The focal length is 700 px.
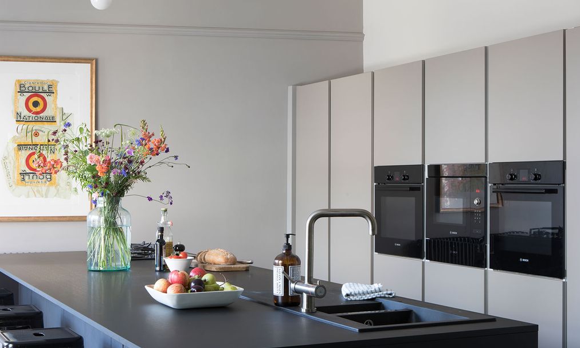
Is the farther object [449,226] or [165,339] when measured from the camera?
[449,226]

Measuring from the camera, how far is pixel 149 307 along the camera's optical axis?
229 centimetres

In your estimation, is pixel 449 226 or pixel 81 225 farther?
pixel 81 225

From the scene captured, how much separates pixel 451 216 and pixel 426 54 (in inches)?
55.2

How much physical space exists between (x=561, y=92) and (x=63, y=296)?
2.50 metres

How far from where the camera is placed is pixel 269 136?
5.63 metres

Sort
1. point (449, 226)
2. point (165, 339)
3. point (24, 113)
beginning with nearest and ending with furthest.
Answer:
point (165, 339) < point (449, 226) < point (24, 113)

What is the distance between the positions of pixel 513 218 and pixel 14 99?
359 cm

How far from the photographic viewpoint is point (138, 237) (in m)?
5.36

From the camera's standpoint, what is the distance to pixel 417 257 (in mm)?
4421

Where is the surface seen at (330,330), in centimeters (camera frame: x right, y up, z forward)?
(11, -43, 192)

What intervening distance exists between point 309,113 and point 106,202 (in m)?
2.46

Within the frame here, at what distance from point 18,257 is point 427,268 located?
246 centimetres

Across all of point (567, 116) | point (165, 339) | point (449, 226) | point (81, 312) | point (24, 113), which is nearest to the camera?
point (165, 339)

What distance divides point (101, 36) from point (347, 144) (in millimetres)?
2044

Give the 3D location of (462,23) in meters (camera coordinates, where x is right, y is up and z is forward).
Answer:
(1.16, 1.01, 4.72)

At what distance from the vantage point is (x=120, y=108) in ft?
17.4

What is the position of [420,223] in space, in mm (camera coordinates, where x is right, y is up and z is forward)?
(813, -311, 4382)

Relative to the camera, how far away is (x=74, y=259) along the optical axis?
392cm

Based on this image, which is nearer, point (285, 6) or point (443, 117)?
point (443, 117)

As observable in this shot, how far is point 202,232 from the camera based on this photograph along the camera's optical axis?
5.48 meters

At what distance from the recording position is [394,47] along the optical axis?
17.6 ft

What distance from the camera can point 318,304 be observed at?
2360 millimetres
